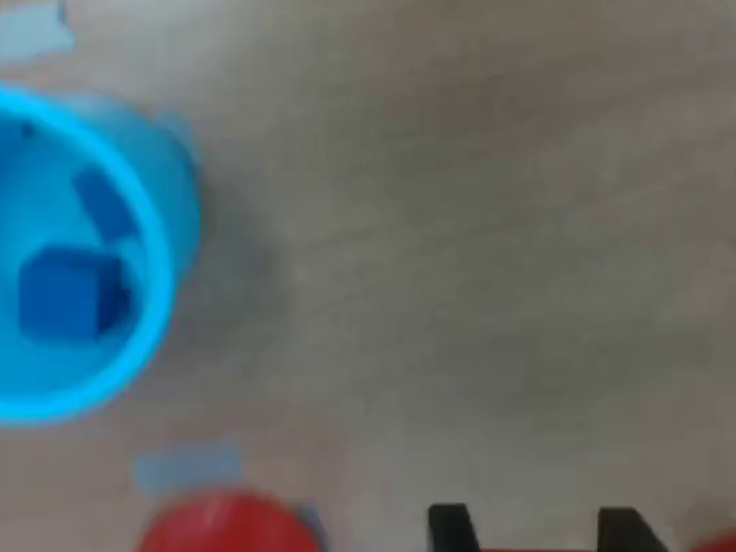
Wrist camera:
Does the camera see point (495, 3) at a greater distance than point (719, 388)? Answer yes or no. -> no
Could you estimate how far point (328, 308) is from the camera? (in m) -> 0.308
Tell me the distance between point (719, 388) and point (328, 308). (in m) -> 0.150
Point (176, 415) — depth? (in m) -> 0.324
